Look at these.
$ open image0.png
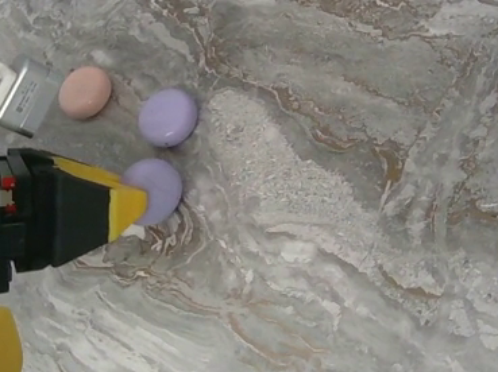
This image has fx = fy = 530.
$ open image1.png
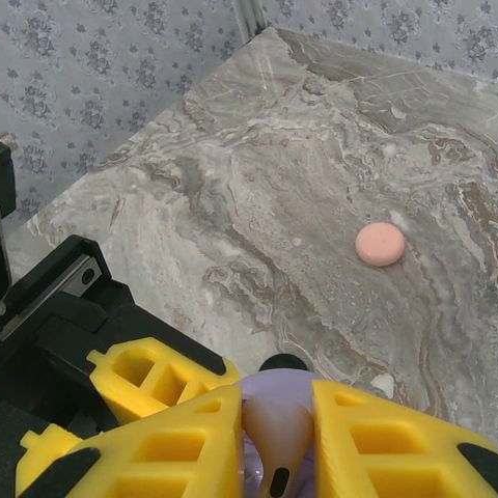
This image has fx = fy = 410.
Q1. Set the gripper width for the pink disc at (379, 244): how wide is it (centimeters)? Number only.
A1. 4.9

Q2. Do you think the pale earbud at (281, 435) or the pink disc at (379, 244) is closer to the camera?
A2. pale earbud

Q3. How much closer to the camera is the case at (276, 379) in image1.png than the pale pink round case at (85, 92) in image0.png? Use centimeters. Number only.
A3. 36.2

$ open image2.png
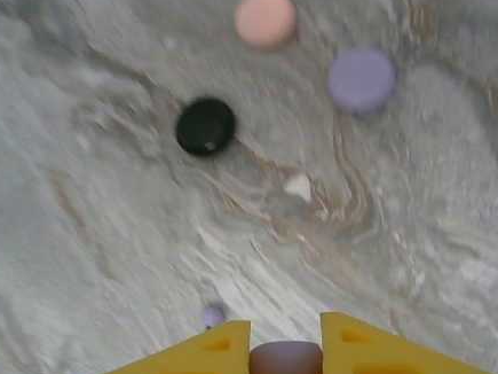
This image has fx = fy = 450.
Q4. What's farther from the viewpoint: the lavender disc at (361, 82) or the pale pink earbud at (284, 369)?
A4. lavender disc

